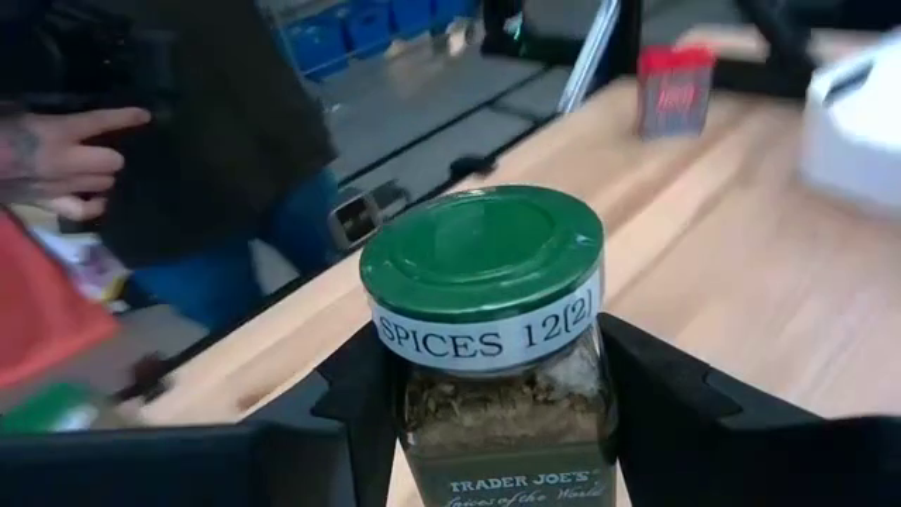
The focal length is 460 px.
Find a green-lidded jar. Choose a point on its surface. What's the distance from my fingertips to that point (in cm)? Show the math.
Where the fingertips would meet: pixel (496, 333), depth: about 10.9 cm
Green-lidded jar: pixel (483, 266), depth: about 7.9 cm
Ahead = object depth - fingertip depth = 7.9 - 10.9 = -3.0 cm
Right of the fingertips: about -0.5 cm
Down from the fingertips: about -1.7 cm
Distance = sqrt(ahead^2 + right^2 + down^2) = sqrt((-3.0)^2 + (-0.5)^2 + (-1.7)^2) = 3.5 cm
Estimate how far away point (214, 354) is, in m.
0.393
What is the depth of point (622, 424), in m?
0.089
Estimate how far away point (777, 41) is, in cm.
46.3
